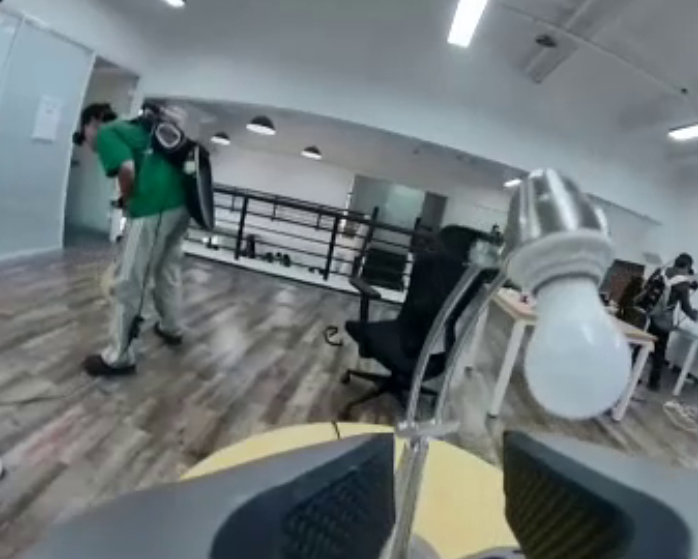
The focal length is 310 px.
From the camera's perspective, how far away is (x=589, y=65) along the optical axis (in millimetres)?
2409

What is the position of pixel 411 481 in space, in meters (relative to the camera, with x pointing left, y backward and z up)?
(-0.044, -0.242, -0.176)

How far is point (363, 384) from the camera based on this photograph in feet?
6.73

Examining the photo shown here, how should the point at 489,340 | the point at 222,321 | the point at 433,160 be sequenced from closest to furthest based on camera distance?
the point at 222,321, the point at 489,340, the point at 433,160

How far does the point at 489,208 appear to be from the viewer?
16.434 ft

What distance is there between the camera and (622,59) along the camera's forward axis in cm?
158.0

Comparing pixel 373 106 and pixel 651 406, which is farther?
pixel 373 106

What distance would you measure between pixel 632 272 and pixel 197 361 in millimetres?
5828

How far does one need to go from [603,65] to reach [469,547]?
4248 mm

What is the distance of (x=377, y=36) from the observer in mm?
3344

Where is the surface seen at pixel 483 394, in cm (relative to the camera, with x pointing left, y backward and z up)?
(-95.7, -208.8, -87.4)

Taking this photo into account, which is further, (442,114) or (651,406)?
(442,114)

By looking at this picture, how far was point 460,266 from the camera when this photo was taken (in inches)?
53.27

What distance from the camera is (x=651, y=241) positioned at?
10.906ft

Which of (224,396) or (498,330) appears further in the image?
(498,330)

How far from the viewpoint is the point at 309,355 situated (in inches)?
92.38

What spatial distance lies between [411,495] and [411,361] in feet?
4.33

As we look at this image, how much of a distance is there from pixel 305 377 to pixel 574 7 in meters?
3.90

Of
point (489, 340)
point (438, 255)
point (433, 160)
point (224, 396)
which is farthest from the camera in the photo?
point (433, 160)

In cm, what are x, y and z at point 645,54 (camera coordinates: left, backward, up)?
(-271.6, -175.1, 233.2)

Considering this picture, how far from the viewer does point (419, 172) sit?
5.21 metres

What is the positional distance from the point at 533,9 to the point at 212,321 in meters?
4.12

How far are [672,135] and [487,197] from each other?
3183 mm
